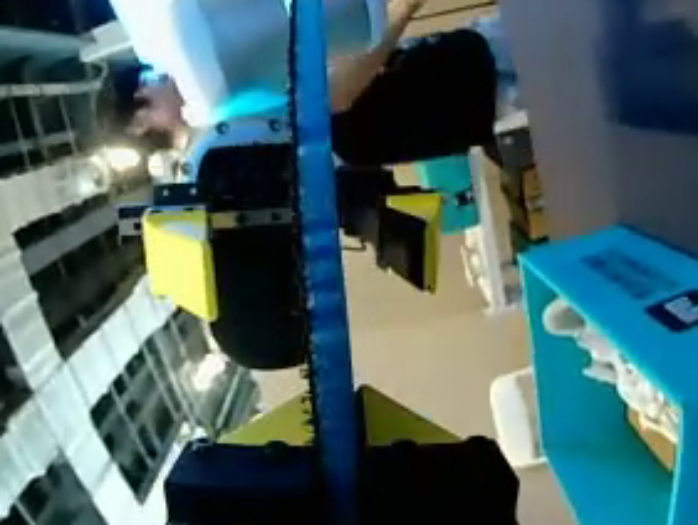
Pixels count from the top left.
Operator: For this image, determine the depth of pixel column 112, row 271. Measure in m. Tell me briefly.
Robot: Pixel column 112, row 271 sits 5.8 m from the camera.
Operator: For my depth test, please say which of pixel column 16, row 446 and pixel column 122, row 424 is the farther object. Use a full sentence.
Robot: Of pixel column 16, row 446 and pixel column 122, row 424, the one farther from the camera is pixel column 122, row 424.
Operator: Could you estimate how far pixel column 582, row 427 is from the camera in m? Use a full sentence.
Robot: Pixel column 582, row 427 lies at roughly 0.7 m from the camera.
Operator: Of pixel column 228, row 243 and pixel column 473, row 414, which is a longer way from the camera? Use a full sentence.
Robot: Comparing pixel column 473, row 414 and pixel column 228, row 243, the more distant object is pixel column 473, row 414.
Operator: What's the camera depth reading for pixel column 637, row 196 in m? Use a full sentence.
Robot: Seen from the camera, pixel column 637, row 196 lies at a depth of 0.5 m.
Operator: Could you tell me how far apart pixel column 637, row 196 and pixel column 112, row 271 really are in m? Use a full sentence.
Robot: Between pixel column 637, row 196 and pixel column 112, row 271, the distance is 6.1 m.
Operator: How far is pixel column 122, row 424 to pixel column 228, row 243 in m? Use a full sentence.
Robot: The distance from pixel column 122, row 424 to pixel column 228, row 243 is 5.8 m.
